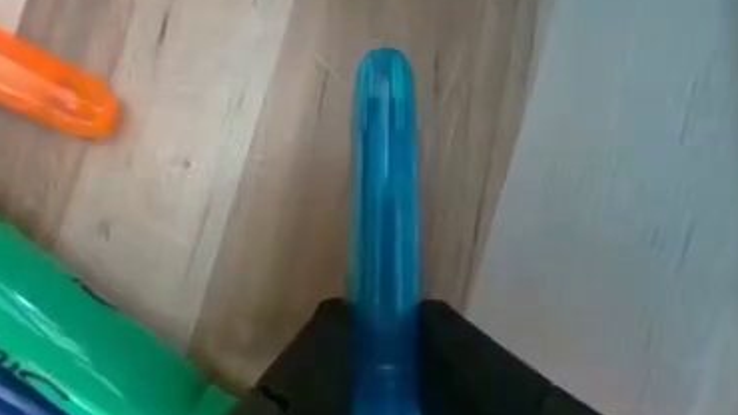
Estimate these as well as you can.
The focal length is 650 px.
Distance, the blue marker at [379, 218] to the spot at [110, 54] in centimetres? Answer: ~4.2 cm
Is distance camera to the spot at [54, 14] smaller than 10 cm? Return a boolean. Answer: true
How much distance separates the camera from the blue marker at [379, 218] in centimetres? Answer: ~8.7 cm
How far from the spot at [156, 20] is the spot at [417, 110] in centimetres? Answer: ~3.7 cm
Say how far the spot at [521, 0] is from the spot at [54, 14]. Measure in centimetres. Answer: ~6.2 cm
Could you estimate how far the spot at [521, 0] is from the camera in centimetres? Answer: ~8.9 cm
